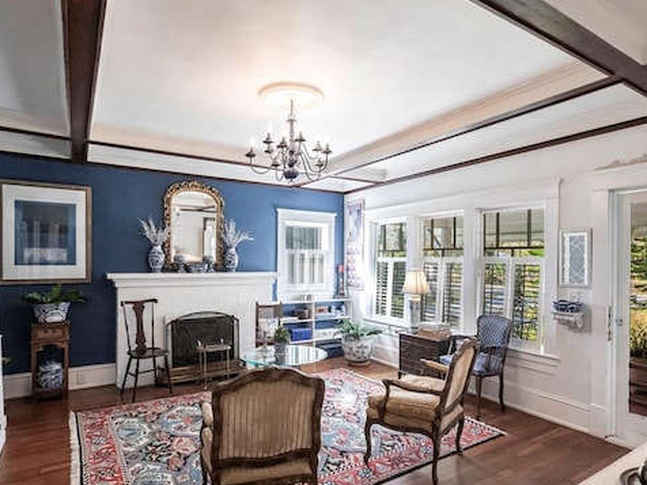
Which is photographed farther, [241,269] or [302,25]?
[241,269]

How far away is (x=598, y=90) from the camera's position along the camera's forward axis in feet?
9.31

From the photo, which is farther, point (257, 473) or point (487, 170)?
point (487, 170)

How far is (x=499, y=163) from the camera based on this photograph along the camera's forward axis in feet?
14.4

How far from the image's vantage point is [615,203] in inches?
137

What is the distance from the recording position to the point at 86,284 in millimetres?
4705

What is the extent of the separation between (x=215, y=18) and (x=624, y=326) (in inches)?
154

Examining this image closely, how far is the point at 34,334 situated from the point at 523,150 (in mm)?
5332

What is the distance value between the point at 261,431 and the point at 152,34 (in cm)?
229

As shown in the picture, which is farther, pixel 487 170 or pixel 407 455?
pixel 487 170

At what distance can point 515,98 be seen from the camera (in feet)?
10.2

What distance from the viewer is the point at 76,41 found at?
6.94 feet

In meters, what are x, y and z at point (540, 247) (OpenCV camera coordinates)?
(2.22, 0.06, 4.13)

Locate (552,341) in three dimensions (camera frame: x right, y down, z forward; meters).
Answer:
(2.19, 0.95, 3.83)

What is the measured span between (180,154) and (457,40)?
123 inches

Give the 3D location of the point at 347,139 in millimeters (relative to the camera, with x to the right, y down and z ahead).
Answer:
(252, -1091, 4333)

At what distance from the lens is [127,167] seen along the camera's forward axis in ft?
16.3

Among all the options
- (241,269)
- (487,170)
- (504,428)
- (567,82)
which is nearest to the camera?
(567,82)

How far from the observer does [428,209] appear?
518cm

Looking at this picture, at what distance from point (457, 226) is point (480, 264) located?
1.99ft

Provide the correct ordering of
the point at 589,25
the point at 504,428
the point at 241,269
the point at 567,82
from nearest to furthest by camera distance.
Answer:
the point at 589,25
the point at 567,82
the point at 504,428
the point at 241,269

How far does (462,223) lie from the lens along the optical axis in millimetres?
4932

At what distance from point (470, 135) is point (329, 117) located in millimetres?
1442
